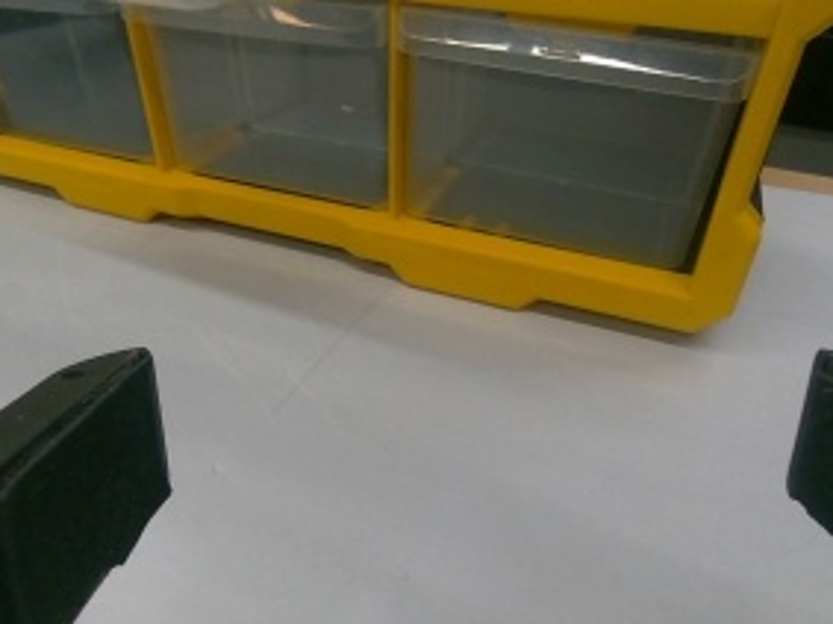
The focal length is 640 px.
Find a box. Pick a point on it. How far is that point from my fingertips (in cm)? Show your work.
Where the fingertips would meet: at (472, 402), depth: about 11.2 cm
Box: at (572, 122), depth: about 22.1 cm
Ahead = object depth - fingertip depth = 22.1 - 11.2 = 10.9 cm
Right of the fingertips: about 4.4 cm
Down from the fingertips: about -8.9 cm
Distance = sqrt(ahead^2 + right^2 + down^2) = sqrt(10.9^2 + 4.4^2 + (-8.9)^2) = 14.7 cm
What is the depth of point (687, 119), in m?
0.206
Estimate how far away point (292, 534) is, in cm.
17.5
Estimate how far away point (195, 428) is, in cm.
20.5
